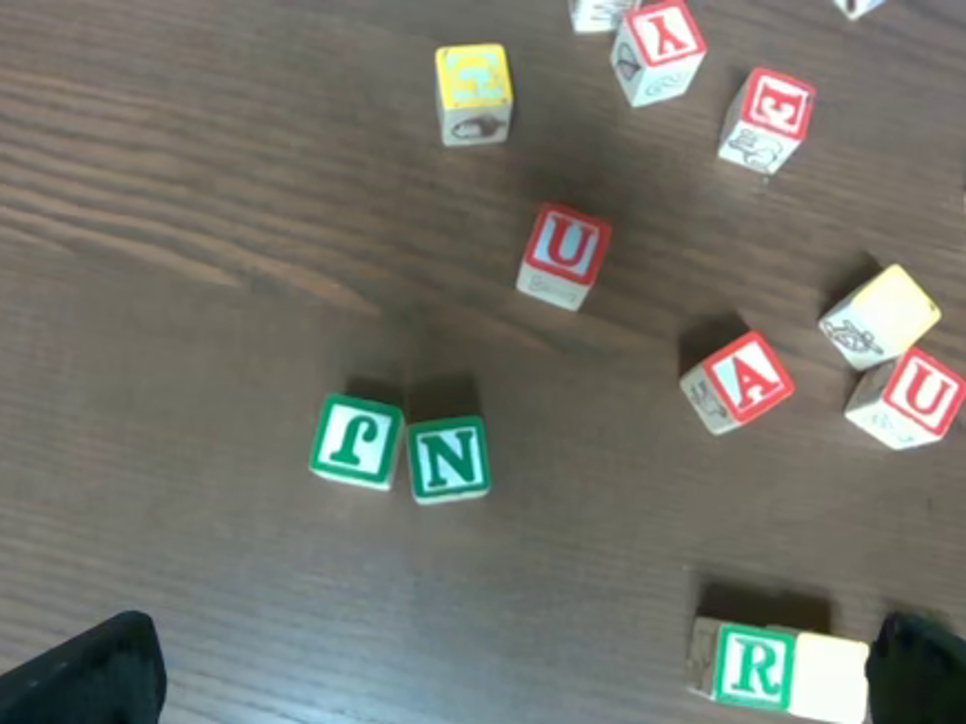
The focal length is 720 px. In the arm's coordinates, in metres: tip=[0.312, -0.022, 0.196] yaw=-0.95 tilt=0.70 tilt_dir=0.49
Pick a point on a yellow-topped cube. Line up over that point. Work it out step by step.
Yellow-topped cube: pixel (471, 81)
Going straight down, the gripper lands at: (449, 599)
Gap right in the image ≈ 0.002 m
Gap up in the image ≈ 0.216 m
Image right, in the arm's axes = (cos(yaw), sin(yaw)) = (cos(-0.95), sin(-0.95)) = (0.582, -0.813)
Image up, in the arm's axes = (-sin(yaw), cos(yaw)) = (0.813, 0.582)
Move = gap right × image right + gap up × image up = 0.002 × (0.582, -0.813) + 0.216 × (0.813, 0.582) = (0.177, 0.124) m
Target = tip + move = (0.312, -0.022) + (0.177, 0.124) = (0.489, 0.102) m
Distance to move = √(0.177² + 0.124²) = 0.216 m
Lined up before moving (within 0.02 m)? 0.216 ≥ 0.02, so no
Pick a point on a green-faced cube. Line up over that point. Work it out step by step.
Green-faced cube: pixel (358, 429)
Going straight down, the gripper lands at: (449, 599)
Gap right in the image ≈ -0.037 m
Gap up in the image ≈ 0.063 m
Image right, in the arm's axes = (cos(yaw), sin(yaw)) = (cos(-0.95), sin(-0.95)) = (0.582, -0.813)
Image up, in the arm's axes = (-sin(yaw), cos(yaw)) = (0.813, 0.582)
Move = gap right × image right + gap up × image up = -0.037 × (0.582, -0.813) + 0.063 × (0.813, 0.582) = (0.030, 0.067) m
Target = tip + move = (0.312, -0.022) + (0.030, 0.067) = (0.342, 0.045) m
Distance to move = √(0.030² + 0.067²) = 0.073 m
Lined up before moving (within 0.02 m)? 0.073 ≥ 0.02, so no
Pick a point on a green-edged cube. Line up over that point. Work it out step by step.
Green-edged cube: pixel (742, 656)
Going straight down, the gripper lands at: (449, 599)
Gap right in the image ≈ 0.109 m
Gap up in the image ≈ -0.019 m
Image right, in the arm's axes = (cos(yaw), sin(yaw)) = (cos(-0.95), sin(-0.95)) = (0.582, -0.813)
Image up, in the arm's axes = (-sin(yaw), cos(yaw)) = (0.813, 0.582)
Move = gap right × image right + gap up × image up = 0.109 × (0.582, -0.813) + (-0.019) × (0.813, 0.582) = (0.048, -0.100) m
Target = tip + move = (0.312, -0.022) + (0.048, -0.100) = (0.360, -0.122) m
Distance to move = √(0.048² + (-0.100)²) = 0.111 m
Lined up before moving (within 0.02 m)? 0.111 ≥ 0.02, so no
